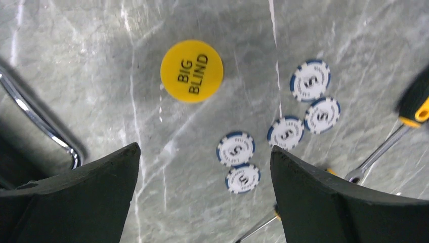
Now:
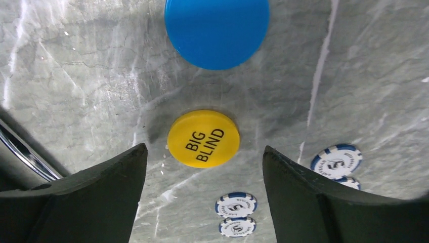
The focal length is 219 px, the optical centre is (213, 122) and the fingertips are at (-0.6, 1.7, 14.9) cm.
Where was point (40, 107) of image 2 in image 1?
[44, 59]
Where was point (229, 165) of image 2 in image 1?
[220, 100]
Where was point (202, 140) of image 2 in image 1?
[190, 69]
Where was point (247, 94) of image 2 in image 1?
[219, 19]
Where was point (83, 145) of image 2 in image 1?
[85, 98]
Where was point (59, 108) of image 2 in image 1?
[62, 58]
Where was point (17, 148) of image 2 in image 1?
[27, 110]
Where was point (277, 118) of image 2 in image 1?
[249, 40]
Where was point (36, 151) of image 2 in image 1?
[44, 111]
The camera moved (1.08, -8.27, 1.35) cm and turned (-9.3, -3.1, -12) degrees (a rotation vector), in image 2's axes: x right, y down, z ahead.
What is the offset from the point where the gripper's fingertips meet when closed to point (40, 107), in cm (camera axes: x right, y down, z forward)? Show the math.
In image 1: (44, 59)
Lens distortion: small
Without the rotation = (44, 59) rotated by (9.3, 3.1, 12) degrees = (71, -13)
Disparity in y = -13 - 107 = -120 px
Pixels from centre = -13 - 122 = -135 px
Depth = (focal length * move down - pixels from centre * move ahead) / disparity = (219 * (-8.27) - (-135) * 1.35) / (-120) = (-1811.13 - (-182.25)) / (-120) = -1628.88 / (-120) = 13.6 cm
Right of the camera ≈ -10.9 cm
Down from the camera ≈ -1.0 cm
Offset = (right, down, depth) - fingertips = (-10.9, -1.0, 13.6) - (-0.6, 1.7, 14.9) = (-10.3, -2.7, -1.3) cm
If I closed now, would that point be between the fingertips? no
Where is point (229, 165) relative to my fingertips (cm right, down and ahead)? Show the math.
In image 1: (220, 100)
Lens distortion: small
Without the rotation = (220, 100) rotated by (9.3, 3.1, 12) degrees = (241, 67)
Disparity in y = 67 - 165 = -98 px
Pixels from centre = 67 - 122 = -55 px
Depth = (focal length * move down - pixels from centre * move ahead) / disparity = (219 * (-8.27) - (-55) * 1.35) / (-98) = (-1811.13 - (-74.25)) / (-98) = -1736.88 / (-98) = 17.7 cm
Right of the camera = (x - centre x) * depth / focal length = (229 - 213) * 17.7 / 219 = 1.3 cm
Down from the camera = (y - centre y) * depth / focal length = (165 - 122) * 17.7 / 219 = 3.5 cm
Offset = (right, down, depth) - fingertips = (1.3, 3.5, 17.7) - (-0.6, 1.7, 14.9) = (1.9, 1.8, 2.8) cm
If I closed now, would that point be between the fingertips? no
